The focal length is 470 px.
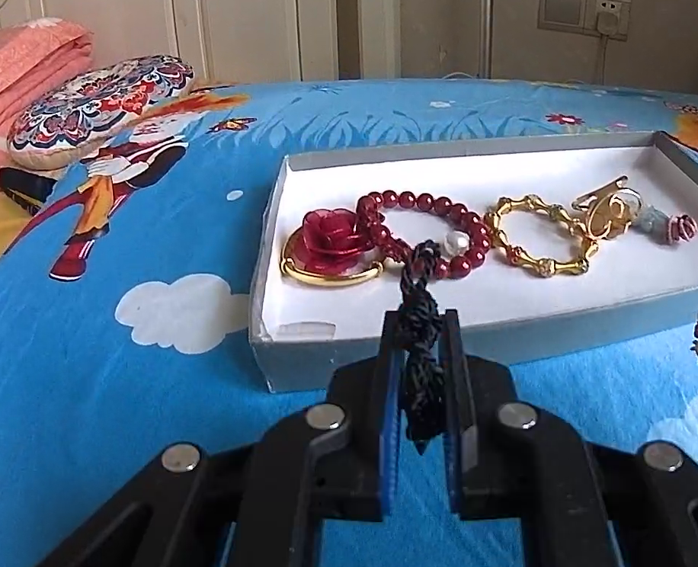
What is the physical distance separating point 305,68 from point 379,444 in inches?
36.64

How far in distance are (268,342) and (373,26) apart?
0.766 m

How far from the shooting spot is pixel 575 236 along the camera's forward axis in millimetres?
259

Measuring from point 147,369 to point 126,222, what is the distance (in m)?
0.153

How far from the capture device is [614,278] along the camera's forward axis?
22.9 cm

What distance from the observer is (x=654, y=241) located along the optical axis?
246 mm

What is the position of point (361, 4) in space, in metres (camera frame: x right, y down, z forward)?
(0.009, -0.498, 0.744)

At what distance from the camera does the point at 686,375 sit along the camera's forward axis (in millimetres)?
176

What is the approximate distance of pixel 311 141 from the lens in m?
0.403

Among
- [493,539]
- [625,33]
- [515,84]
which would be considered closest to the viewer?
[493,539]

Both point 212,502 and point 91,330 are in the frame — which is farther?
point 91,330

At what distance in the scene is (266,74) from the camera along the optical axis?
91.9 cm

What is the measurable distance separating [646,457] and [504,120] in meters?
0.406

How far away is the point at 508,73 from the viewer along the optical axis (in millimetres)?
797

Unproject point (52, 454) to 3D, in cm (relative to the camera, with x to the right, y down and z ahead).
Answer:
(-14.1, 8.4, 17.9)

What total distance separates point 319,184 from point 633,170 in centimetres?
24.0

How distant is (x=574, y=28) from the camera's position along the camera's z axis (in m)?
0.696

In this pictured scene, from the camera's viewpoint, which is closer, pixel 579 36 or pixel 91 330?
pixel 91 330

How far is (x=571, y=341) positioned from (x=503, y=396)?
12.2 cm

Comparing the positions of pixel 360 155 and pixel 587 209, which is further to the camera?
pixel 360 155

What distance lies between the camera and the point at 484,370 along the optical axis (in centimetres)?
9.8

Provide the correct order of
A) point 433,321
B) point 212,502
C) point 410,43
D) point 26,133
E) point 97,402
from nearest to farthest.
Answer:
1. point 212,502
2. point 433,321
3. point 97,402
4. point 26,133
5. point 410,43

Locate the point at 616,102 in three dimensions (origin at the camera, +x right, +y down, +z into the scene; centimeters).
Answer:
(30.1, -20.1, 44.3)
